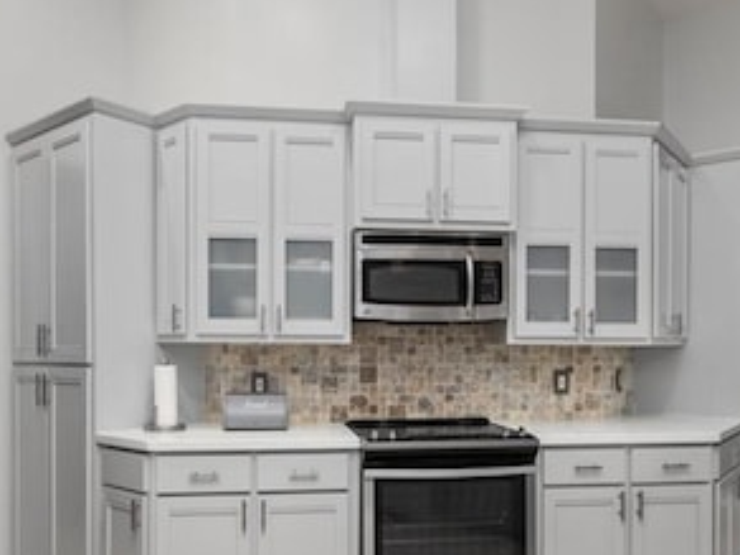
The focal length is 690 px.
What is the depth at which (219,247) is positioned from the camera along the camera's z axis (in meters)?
3.30

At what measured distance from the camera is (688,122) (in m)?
5.05

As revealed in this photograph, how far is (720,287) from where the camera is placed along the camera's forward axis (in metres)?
3.94

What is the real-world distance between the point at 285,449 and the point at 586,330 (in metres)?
1.67

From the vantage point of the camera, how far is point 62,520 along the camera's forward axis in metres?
3.14

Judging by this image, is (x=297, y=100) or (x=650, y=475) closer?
(x=650, y=475)

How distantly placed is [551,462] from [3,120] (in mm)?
3246

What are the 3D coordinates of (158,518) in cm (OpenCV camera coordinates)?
(-89, 101, 277)

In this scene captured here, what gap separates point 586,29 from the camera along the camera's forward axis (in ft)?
13.3

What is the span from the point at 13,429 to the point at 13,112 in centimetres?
167

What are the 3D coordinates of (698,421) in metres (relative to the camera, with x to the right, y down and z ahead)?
(1.74, 0.78, 3.62)

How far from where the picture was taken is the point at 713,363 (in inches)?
153

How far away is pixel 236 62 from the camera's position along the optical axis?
148 inches

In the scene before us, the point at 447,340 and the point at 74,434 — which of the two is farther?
the point at 447,340

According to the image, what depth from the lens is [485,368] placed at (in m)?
3.73

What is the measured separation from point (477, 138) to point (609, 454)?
1.59m

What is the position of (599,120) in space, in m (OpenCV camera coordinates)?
(1.19, -0.79, 3.75)

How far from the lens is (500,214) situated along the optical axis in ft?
11.1

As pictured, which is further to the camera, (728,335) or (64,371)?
(728,335)

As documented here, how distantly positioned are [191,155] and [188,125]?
0.47 ft

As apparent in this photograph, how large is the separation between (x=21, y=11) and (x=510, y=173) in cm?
272
